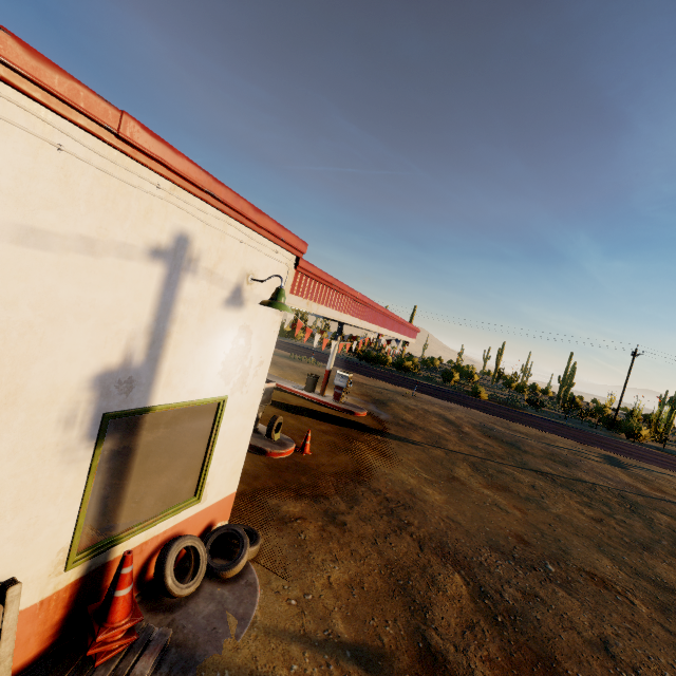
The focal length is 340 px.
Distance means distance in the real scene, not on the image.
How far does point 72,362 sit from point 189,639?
11.3 feet

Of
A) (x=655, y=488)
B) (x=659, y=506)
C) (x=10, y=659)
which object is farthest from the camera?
(x=655, y=488)

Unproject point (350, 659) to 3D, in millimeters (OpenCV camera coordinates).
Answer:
(148, 3929, 4129)

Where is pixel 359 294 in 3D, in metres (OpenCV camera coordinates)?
(0.53, -1.07, 8.25)

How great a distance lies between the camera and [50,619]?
127 inches

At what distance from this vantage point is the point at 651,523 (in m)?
11.1

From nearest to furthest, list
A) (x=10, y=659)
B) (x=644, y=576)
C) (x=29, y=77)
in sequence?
1. (x=29, y=77)
2. (x=10, y=659)
3. (x=644, y=576)

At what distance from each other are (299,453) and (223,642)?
5899 mm

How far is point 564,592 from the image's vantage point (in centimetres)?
660

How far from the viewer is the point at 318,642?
424 cm

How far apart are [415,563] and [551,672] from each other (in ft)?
7.37

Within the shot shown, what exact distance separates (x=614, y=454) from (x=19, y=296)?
27972 millimetres

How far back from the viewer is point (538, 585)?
6570 millimetres

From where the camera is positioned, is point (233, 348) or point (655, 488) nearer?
point (233, 348)

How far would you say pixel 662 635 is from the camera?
6.05 metres

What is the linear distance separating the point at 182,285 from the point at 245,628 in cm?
422

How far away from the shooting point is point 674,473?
19844mm

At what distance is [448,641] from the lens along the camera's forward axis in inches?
188

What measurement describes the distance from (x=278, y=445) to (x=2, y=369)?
25.2 ft

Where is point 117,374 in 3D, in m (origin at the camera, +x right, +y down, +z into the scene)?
(-2.09, 0.35, 3.21)

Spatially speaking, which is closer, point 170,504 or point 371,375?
point 170,504

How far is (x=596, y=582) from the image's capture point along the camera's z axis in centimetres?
717

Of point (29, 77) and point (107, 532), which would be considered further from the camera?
point (107, 532)
